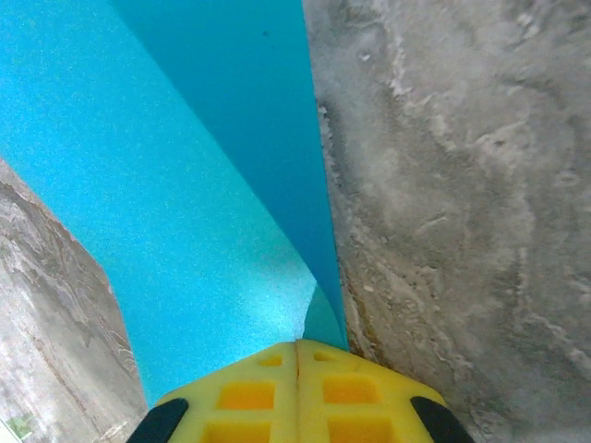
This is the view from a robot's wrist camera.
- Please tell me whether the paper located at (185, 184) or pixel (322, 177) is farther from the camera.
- The paper located at (185, 184)
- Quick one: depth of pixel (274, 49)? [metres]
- Approximately 0.070 m
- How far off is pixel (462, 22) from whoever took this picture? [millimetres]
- Approximately 52 mm
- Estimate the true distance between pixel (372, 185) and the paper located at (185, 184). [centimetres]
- Approximately 5.4 cm
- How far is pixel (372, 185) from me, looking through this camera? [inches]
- Approximately 2.7 in
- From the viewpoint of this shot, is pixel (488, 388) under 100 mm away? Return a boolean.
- True
